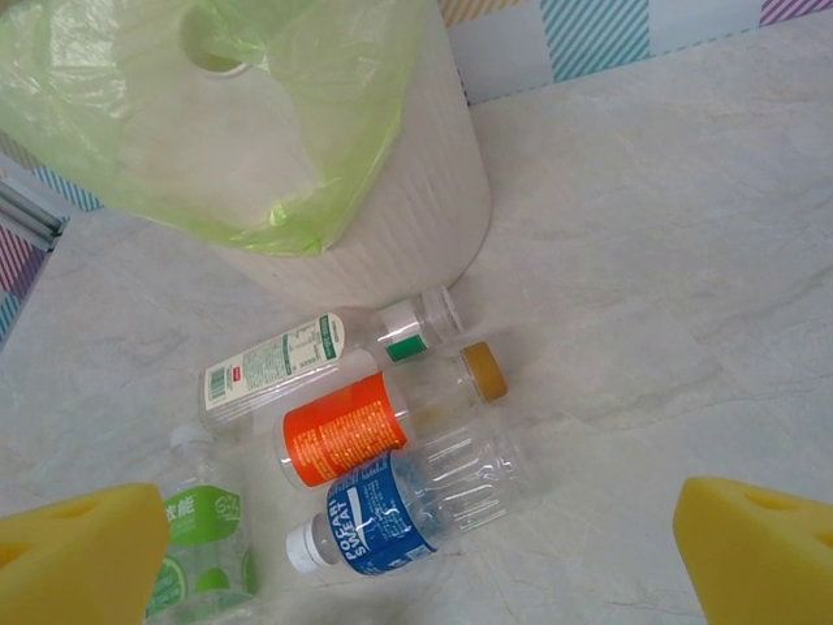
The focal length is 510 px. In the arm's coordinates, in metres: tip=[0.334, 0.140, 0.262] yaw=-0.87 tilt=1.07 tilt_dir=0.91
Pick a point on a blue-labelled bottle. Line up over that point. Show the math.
Blue-labelled bottle: at (392, 514)
Spot straight below the gripper: (577, 599)
Offset right in the picture ≈ -0.088 m
Offset up in the picture ≈ 0.042 m
Picture right, in the arm's axes = (cos(yaw), sin(yaw)) = (cos(-0.87), sin(-0.87)) = (0.645, -0.764)
Picture up, in the arm's axes = (-sin(yaw), cos(yaw)) = (0.764, 0.645)
Move = offset right * picture right + offset up * picture up = -0.088 * (0.645, -0.764) + 0.042 * (0.764, 0.645) = (-0.025, 0.094) m
Goal = tip + move = (0.334, 0.140) + (-0.025, 0.094) = (0.309, 0.234) m
Distance to move = sqrt((-0.025)^2 + 0.094^2) = 0.097 m
Lined up before the move (within 0.02 m)? 0.097 >= 0.02, so no
